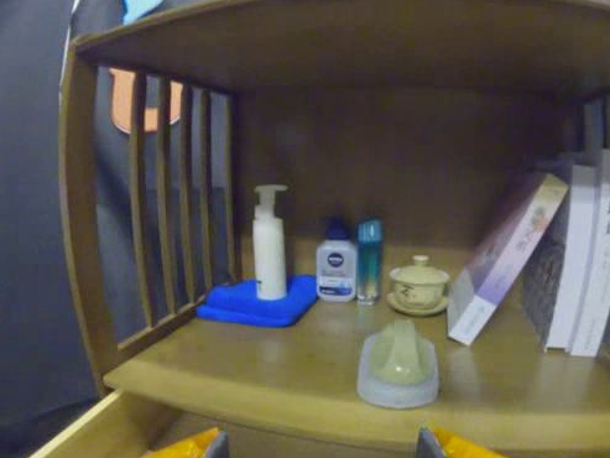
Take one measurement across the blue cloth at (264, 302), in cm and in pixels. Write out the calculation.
Physical size ≈ 16.7 cm
Endpoints: (196, 309), (316, 298)
Apparent size = √((316 - 196)² + (309 - 298)²) = 121 px
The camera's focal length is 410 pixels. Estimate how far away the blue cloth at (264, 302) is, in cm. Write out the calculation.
Distance from the camera = focal length · physical size / apparent size = 410 · 16.7 / 121 = 56.6 cm
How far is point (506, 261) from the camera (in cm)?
40.9
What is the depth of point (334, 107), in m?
0.541
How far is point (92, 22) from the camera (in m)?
0.865
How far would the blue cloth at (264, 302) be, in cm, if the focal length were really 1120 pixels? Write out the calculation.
Distance from the camera = focal length · physical size / apparent size = 1120 · 16.7 / 121 = 154.6 cm
